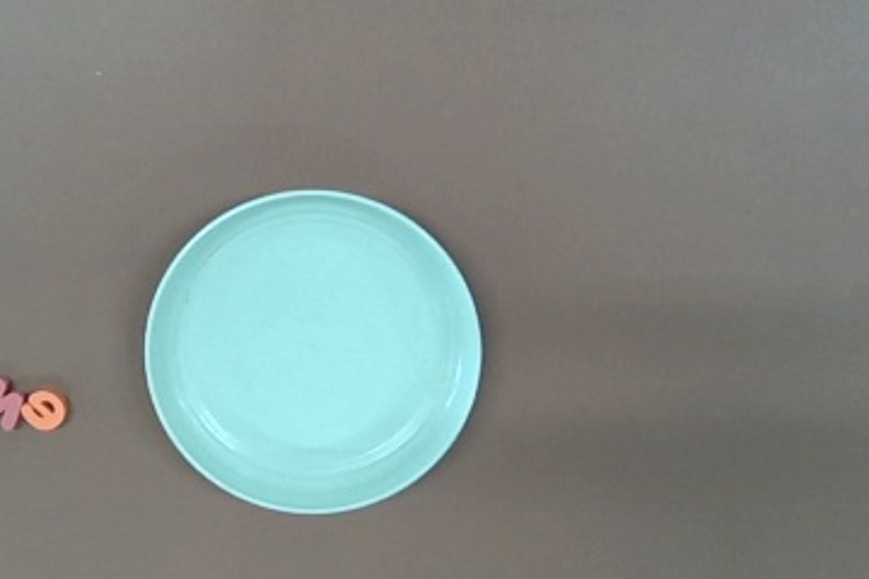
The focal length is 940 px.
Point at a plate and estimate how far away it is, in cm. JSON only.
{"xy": [312, 338], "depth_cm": 56.9}
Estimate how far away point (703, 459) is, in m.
0.585
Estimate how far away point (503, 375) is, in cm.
57.6
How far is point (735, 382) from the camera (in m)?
0.574
